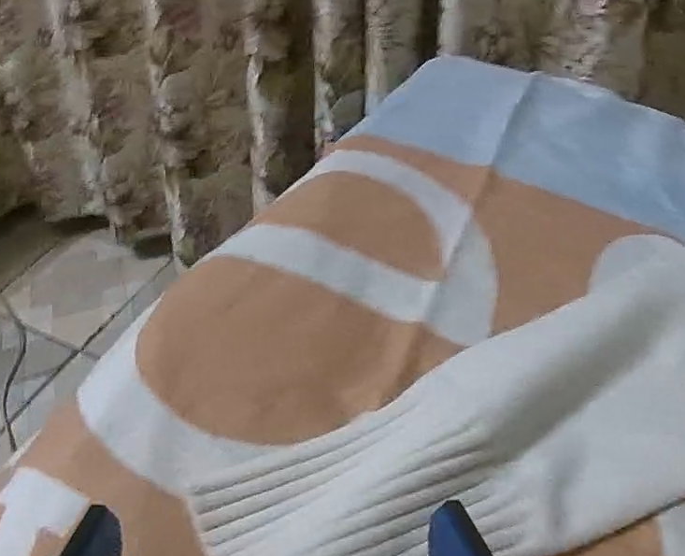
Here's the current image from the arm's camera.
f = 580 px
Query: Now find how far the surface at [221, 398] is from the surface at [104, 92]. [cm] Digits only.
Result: 93.5
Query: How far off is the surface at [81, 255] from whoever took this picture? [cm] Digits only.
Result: 117.7
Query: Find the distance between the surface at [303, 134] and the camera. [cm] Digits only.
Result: 82.0
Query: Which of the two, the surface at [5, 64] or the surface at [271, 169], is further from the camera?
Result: surface at [5, 64]
